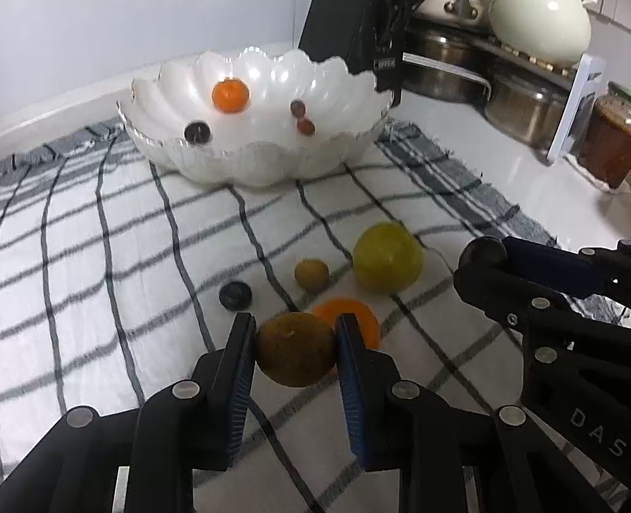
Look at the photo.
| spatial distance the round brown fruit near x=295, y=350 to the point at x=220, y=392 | 1.3 inches |
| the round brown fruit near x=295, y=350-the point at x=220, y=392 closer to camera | the point at x=220, y=392 |
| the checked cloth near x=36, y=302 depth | 8.3 inches |
